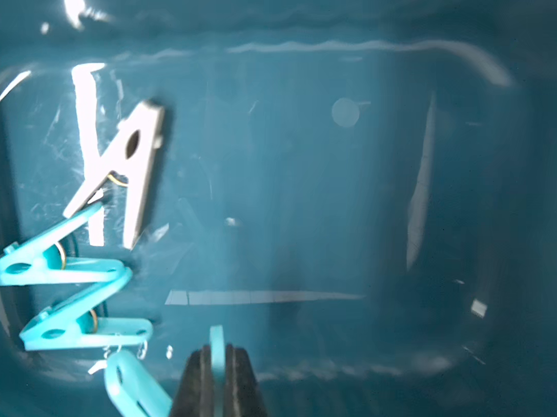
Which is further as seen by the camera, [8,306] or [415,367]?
[415,367]

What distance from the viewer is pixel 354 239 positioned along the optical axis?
0.511ft

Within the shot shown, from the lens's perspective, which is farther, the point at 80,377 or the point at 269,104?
the point at 80,377

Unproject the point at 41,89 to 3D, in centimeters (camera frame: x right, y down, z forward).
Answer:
(-9.3, -4.3, 11.8)

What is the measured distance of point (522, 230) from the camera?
0.15m

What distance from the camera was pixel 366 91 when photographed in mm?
137

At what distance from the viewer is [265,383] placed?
0.17 m

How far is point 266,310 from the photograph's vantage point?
16.1cm

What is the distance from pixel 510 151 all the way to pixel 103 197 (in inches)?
6.38

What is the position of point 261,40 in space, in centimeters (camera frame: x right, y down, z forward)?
(-0.7, -5.9, 12.4)

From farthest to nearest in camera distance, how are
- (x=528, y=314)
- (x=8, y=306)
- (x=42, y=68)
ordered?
(x=528, y=314), (x=8, y=306), (x=42, y=68)

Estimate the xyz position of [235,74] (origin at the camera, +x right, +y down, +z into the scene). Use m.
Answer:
(-0.017, -0.048, 0.128)

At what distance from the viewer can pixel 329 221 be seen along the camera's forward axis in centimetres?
15.2

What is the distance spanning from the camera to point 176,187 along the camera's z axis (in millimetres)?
138

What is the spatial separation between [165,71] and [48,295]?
0.11 meters

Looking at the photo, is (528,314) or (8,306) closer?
(8,306)

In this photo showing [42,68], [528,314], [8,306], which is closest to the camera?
[42,68]

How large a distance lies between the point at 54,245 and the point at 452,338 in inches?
7.08

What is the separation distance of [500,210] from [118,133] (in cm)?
15.6

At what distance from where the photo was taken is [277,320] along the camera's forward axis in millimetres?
163

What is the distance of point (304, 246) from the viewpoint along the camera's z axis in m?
0.15

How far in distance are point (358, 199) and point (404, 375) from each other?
0.08 m

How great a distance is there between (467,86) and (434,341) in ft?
0.34
